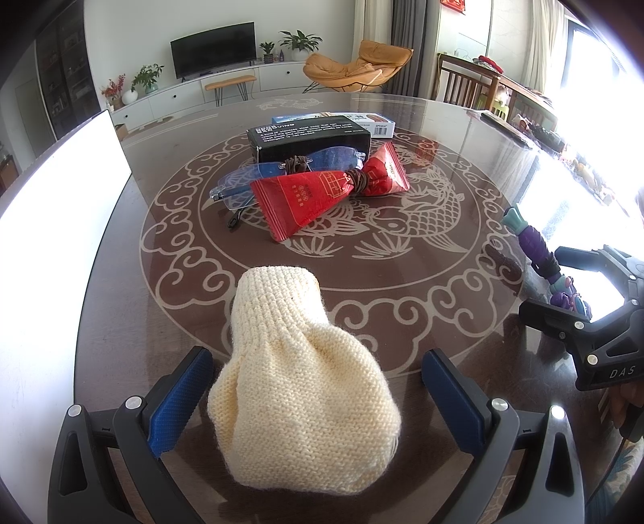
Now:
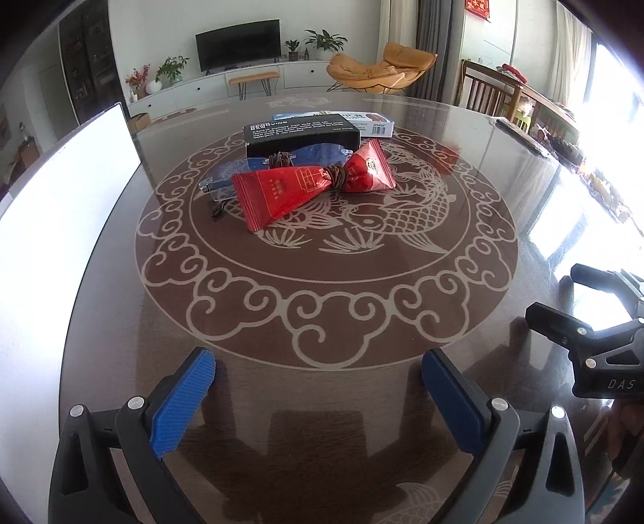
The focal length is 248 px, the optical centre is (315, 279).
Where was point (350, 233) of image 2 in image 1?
[379, 237]
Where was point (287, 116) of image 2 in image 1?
[289, 118]
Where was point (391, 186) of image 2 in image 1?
[406, 188]
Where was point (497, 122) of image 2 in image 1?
[482, 115]
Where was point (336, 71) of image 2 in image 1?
[312, 71]
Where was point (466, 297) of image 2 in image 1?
[491, 293]
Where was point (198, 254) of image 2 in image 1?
[221, 270]
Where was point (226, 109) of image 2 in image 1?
[214, 113]
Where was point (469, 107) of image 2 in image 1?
[447, 100]
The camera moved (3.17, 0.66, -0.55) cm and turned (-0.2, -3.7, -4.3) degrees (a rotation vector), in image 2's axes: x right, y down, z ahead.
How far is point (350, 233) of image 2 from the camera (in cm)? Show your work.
In image 1: (379, 237)
Lens distortion: small
Corrected for the turn = (379, 237) rotated by (0.2, 3.7, 4.3) degrees = (400, 241)
Disparity in x = 400 - 350 = 50 px
Pixels from centre = 400 - 315 = 85 px
Depth = (focal length * move right - pixels from centre * move ahead) / disparity = (248 * 3.17 - 85 * (-0.55)) / 50 = (786.16 - (-46.75)) / 50 = 832.91 / 50 = 16.7 cm
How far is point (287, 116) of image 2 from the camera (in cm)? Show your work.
In image 1: (289, 118)
Lens distortion: too large to triangulate
Depth: about 24.2 cm
